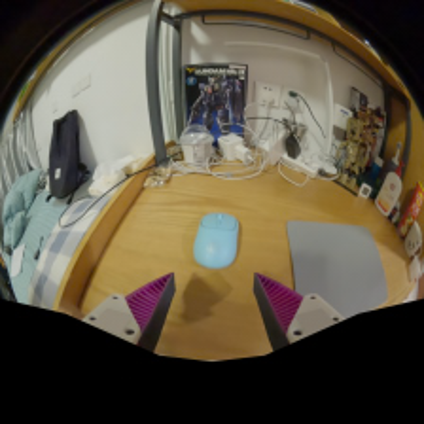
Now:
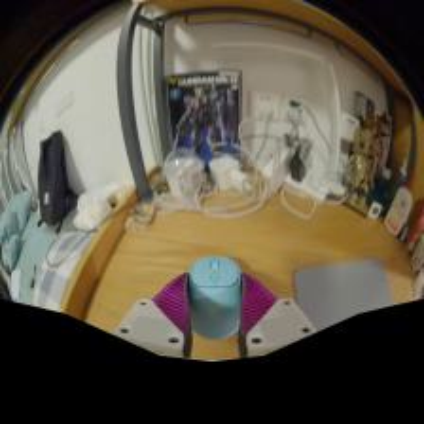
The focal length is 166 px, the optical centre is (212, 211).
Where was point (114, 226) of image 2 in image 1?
[134, 184]
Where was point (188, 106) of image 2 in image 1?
[202, 92]
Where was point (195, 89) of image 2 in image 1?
[209, 78]
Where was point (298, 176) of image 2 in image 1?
[293, 154]
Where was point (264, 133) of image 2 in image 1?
[265, 117]
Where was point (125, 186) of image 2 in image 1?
[140, 158]
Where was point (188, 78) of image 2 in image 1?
[203, 68]
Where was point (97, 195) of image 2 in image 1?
[113, 165]
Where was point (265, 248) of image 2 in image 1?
[263, 203]
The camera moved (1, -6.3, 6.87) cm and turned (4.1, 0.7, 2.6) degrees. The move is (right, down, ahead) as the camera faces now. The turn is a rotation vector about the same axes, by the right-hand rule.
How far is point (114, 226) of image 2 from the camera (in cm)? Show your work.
Same point in image 1: (134, 184)
Lens distortion: too large to triangulate
Depth: about 29.3 cm
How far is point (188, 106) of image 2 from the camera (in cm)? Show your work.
Same point in image 1: (202, 92)
Lens distortion: too large to triangulate
Depth: about 35.6 cm
